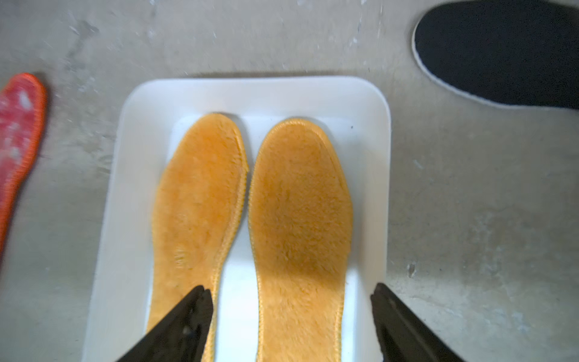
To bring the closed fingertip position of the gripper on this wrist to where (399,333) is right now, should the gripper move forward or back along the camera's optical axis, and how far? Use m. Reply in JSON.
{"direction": "back", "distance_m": 0.026}

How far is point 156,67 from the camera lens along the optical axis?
0.655 feet

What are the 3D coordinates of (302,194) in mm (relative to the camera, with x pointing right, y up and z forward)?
(11, -10, 152)

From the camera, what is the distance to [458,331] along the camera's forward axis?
0.458 feet

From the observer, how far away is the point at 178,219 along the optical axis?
6.30 inches

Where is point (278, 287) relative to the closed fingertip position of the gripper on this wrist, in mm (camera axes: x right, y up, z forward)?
(-8, -21, 51)

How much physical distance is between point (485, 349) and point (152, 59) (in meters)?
0.35

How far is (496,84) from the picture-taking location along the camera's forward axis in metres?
0.15

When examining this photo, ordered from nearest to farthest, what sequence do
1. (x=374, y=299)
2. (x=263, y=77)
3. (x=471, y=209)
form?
(x=374, y=299) < (x=471, y=209) < (x=263, y=77)

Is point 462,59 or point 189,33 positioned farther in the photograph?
point 189,33

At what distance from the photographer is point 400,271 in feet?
0.49

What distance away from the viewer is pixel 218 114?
17.0cm

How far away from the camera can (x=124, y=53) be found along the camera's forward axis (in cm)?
20.7

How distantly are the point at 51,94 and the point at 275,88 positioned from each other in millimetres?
255

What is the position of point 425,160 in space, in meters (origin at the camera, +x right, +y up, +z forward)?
(0.105, 0.014, 0.155)

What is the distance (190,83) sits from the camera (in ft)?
0.48

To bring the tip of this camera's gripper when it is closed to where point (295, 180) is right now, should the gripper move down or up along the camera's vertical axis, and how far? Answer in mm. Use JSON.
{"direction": "up", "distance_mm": 50}

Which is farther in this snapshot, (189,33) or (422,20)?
(189,33)

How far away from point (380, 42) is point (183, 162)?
189mm

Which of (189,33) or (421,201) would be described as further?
(189,33)

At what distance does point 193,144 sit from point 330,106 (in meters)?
0.11

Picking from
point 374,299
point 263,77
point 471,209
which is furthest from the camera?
point 263,77

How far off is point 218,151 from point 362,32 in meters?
0.15

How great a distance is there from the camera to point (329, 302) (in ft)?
0.46

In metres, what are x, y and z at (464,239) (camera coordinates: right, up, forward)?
(0.126, -0.039, 0.145)

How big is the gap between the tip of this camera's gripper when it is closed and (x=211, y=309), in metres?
0.06

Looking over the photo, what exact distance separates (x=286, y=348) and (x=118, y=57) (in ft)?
0.96
